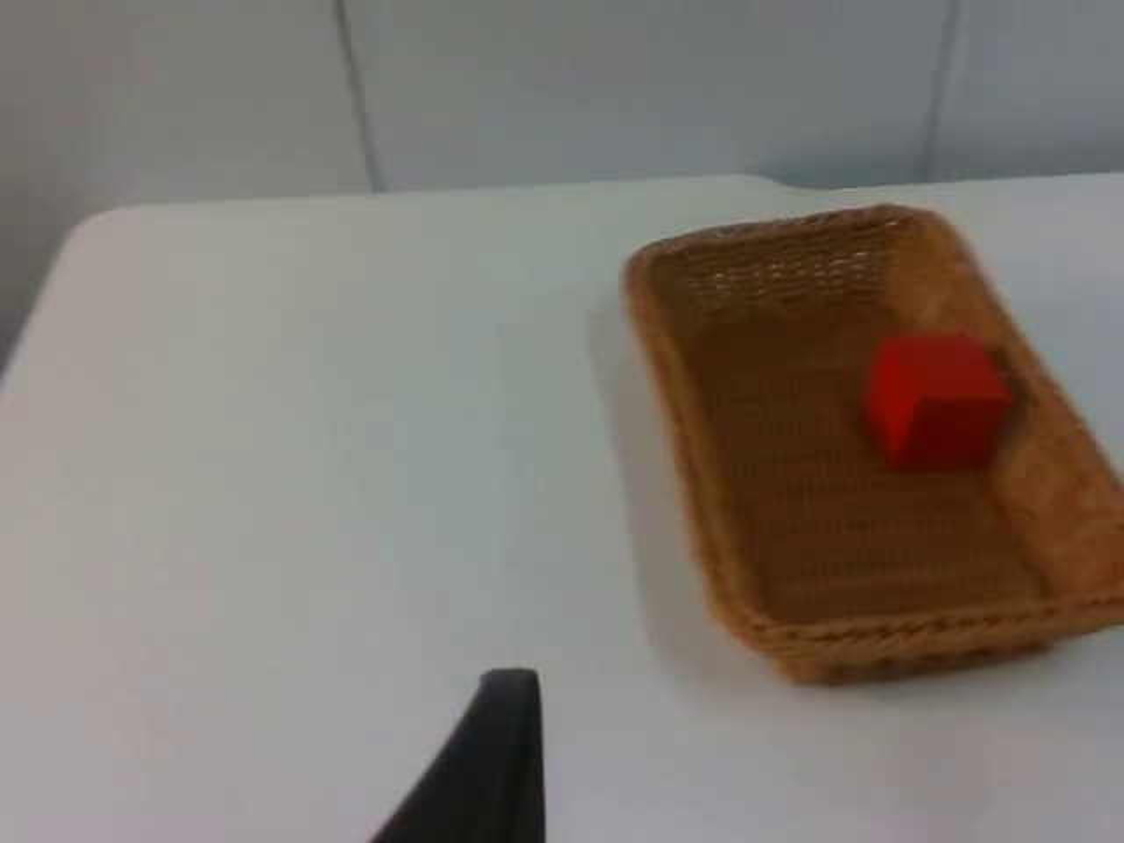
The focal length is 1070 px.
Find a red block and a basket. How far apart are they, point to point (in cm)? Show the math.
Red block: pixel (938, 403), depth: about 52.6 cm
Basket: pixel (852, 569), depth: about 51.8 cm
Difference in the image plane: about 9.1 cm
Depth difference = 52.6 - 51.8 = 0.8 cm
Total distance = sqrt(difference in the image plane^2 + depth difference^2) = sqrt(9.1^2 + 0.8^2) = 9.1 cm
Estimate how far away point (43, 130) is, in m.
0.750
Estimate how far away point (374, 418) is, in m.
0.613
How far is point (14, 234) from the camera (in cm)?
80.4
